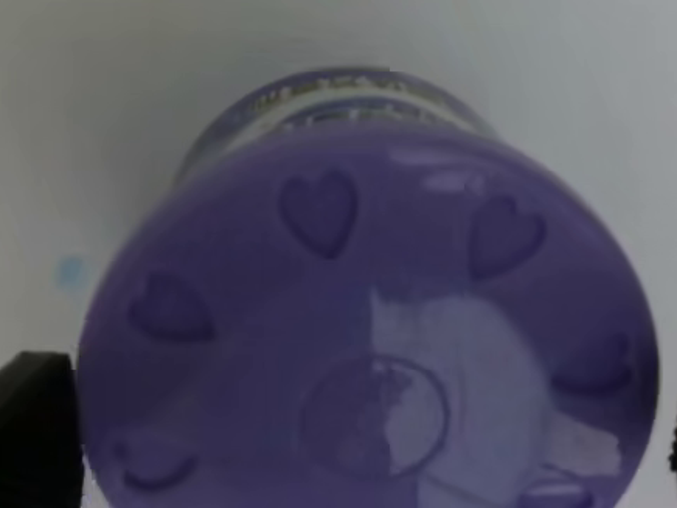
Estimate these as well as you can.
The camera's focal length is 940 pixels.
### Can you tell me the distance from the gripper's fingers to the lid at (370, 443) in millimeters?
12

